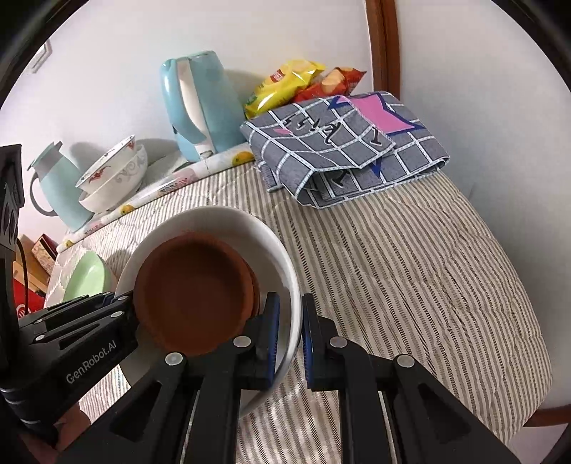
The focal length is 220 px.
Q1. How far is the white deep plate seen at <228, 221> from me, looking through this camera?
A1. about 131 millimetres

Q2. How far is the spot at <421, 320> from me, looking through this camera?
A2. about 165 millimetres

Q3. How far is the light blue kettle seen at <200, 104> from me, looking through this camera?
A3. about 283 millimetres

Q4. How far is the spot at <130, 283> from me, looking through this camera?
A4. about 119 millimetres

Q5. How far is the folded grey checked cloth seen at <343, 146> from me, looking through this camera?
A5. about 270 millimetres

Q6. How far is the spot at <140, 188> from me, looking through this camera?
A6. about 387 millimetres

